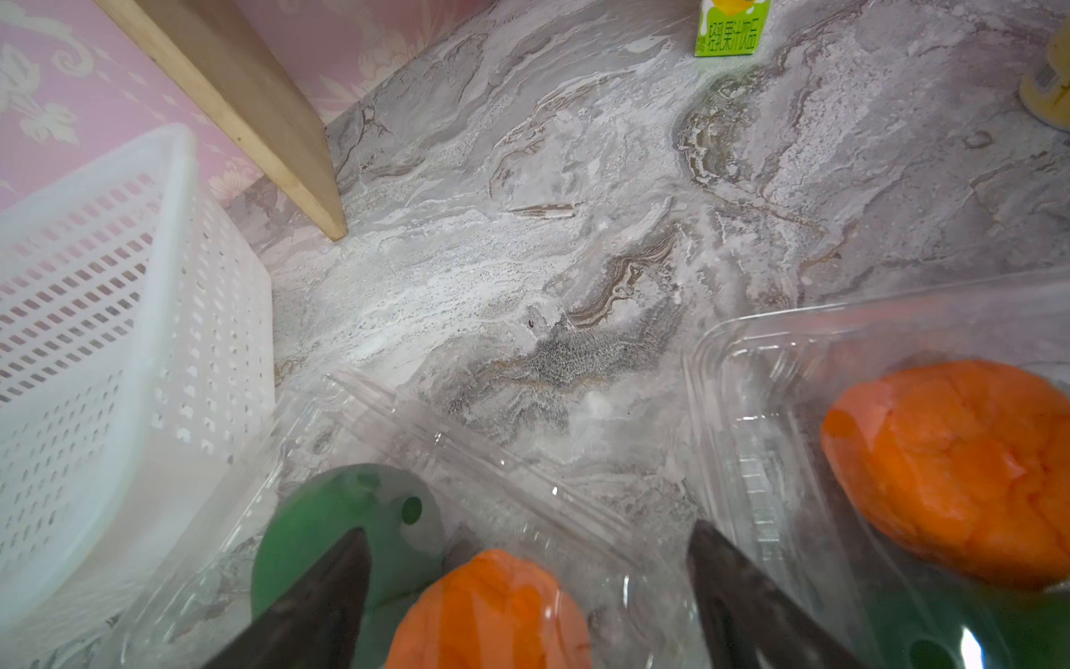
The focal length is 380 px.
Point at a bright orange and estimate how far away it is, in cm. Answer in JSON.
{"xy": [945, 442], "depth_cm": 11.3}
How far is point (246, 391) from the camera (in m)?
0.213
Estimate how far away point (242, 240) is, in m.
0.275
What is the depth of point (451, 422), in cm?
21.1
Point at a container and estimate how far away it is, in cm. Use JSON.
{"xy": [771, 368], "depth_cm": 18.0}
